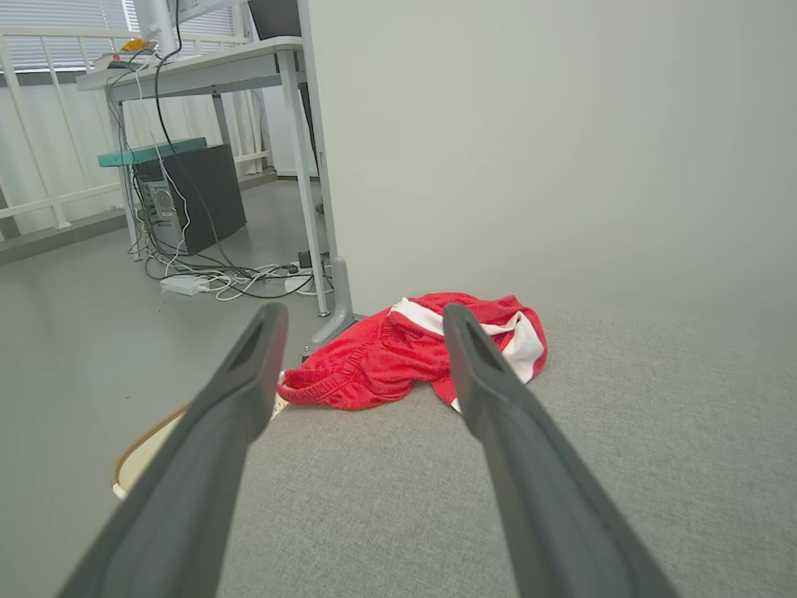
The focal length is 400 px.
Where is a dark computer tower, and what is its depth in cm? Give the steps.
Pixel: (207, 163)
Endpoints: (145, 209), (239, 190)
Size in pixels = √((239 − 145)² + (209 − 190)²) = 96 px
Actual size ≈ 45.3 cm
Depth = focal length × actual size ÷ size in pixels = 400 × 45.3 ÷ 96 = 188.8 cm
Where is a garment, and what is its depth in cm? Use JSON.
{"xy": [362, 372], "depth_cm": 37.3}
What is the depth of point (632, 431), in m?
0.290
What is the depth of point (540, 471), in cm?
6.2
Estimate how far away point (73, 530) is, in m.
0.656
